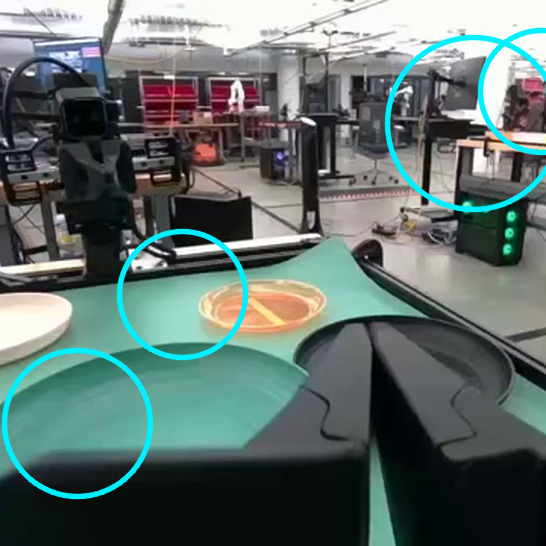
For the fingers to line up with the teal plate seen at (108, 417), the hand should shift 0.183 m left.
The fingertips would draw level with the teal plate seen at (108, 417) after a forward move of 0.235 m.
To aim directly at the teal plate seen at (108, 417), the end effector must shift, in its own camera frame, down.
